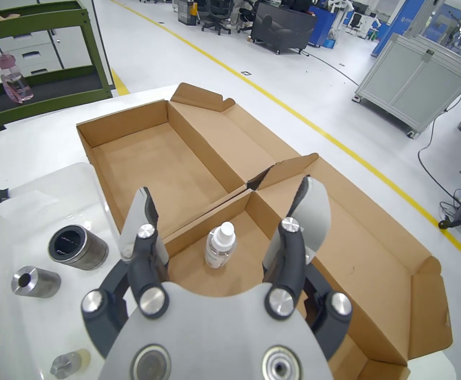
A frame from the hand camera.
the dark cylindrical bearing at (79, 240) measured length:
7.9 cm
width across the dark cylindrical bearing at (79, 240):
5.3 cm
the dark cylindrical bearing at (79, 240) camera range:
24.0 cm
